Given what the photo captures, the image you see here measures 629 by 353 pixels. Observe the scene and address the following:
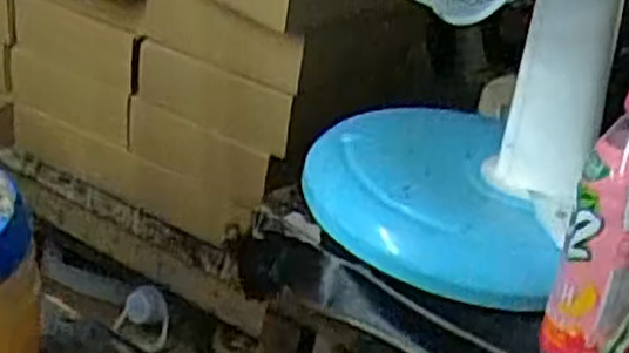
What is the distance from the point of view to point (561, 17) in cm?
68.8

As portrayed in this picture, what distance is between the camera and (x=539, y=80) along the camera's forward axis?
28.49 inches

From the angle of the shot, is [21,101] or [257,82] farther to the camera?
[21,101]

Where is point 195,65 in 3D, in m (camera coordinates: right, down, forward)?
(-0.131, -0.122, 0.989)

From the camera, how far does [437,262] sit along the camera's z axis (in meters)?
0.72

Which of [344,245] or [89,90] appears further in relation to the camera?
[89,90]

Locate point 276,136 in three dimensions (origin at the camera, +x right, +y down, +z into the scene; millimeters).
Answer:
(-43, -44, 1004)

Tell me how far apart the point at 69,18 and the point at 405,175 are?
55.5 cm

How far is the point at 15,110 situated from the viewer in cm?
120.6

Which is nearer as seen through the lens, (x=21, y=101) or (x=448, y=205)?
(x=448, y=205)

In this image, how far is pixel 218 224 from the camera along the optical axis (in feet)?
3.82

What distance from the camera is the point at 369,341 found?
2.427ft

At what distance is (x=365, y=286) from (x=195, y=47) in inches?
14.71

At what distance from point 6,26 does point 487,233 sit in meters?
0.75

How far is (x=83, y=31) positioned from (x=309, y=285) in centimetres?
51.8

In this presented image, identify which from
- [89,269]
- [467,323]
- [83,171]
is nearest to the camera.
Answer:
[467,323]

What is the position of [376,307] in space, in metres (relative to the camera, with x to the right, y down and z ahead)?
(0.049, 0.105, 0.723)

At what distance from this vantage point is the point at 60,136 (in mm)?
1177

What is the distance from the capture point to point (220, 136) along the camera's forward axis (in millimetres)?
1010

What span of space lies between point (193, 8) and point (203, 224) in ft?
1.05

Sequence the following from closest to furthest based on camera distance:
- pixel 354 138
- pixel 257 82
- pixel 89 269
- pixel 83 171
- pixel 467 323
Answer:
1. pixel 467 323
2. pixel 354 138
3. pixel 257 82
4. pixel 83 171
5. pixel 89 269

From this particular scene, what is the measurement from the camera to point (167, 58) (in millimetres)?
1016

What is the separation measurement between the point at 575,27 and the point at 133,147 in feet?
1.92
